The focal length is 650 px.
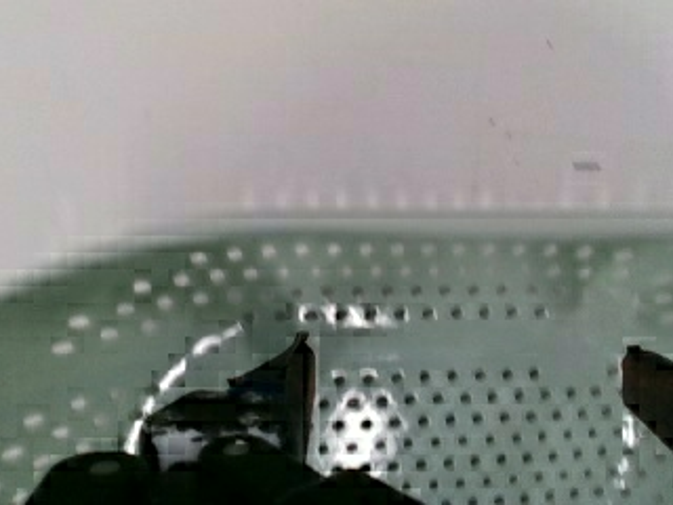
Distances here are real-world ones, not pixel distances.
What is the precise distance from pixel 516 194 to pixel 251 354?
0.319 ft

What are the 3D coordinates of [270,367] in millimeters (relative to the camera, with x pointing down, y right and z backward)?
(24, -14, -138)

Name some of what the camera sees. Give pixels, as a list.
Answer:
- strainer (472, 304)

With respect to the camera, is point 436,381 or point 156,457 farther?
point 436,381

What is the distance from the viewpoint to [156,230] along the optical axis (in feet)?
0.651

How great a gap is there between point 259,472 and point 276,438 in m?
0.016

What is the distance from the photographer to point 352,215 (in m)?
0.202

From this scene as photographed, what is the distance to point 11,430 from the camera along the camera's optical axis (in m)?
0.194

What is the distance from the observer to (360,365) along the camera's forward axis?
7.87 inches

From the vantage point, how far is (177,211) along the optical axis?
0.199 m

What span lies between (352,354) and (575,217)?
0.083 metres

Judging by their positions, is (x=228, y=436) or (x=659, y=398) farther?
(x=659, y=398)

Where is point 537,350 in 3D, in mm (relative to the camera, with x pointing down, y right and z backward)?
(30, 63, -203)

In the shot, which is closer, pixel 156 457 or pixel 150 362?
pixel 156 457

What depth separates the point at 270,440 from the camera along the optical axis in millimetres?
107

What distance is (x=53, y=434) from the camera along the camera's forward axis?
0.637ft

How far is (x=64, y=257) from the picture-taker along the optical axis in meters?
0.198

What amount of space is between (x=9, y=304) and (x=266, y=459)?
133 mm
